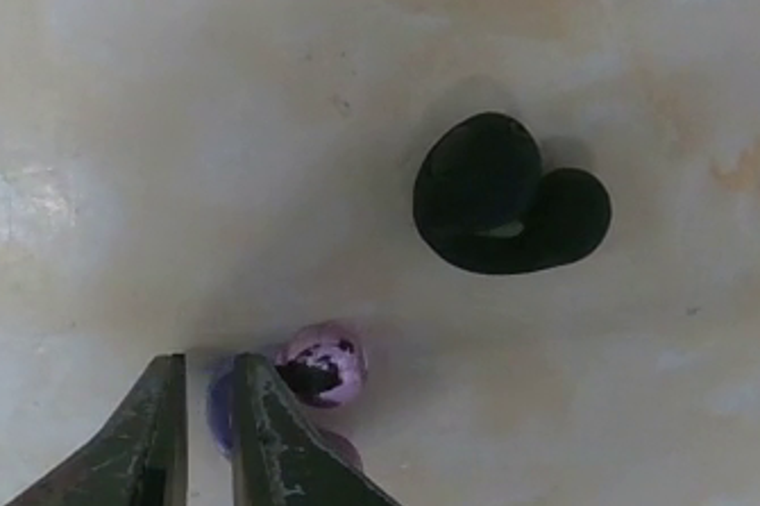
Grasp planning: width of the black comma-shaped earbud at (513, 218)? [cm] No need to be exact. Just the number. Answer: 3
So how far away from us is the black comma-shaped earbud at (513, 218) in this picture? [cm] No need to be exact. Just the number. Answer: 14
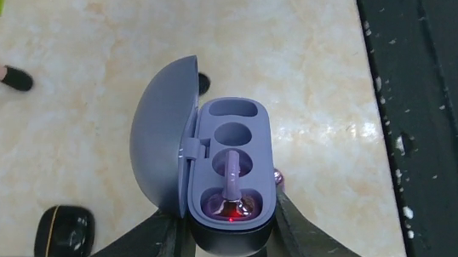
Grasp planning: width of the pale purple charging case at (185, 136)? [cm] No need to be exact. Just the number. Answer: 5
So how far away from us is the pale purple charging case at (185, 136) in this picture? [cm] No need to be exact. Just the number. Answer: 11
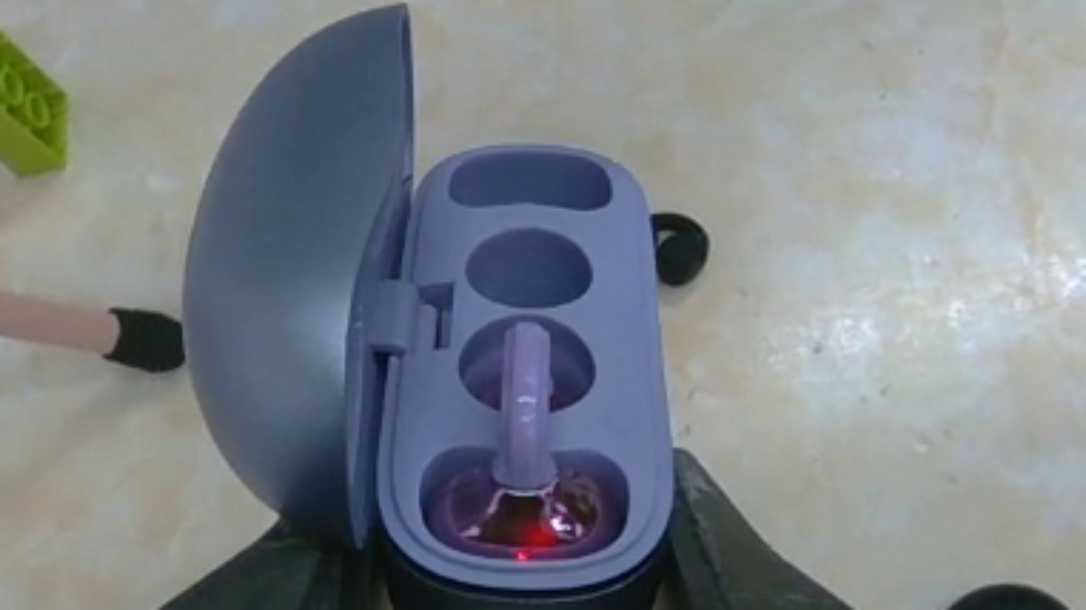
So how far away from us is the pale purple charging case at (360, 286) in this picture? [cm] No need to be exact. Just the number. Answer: 11
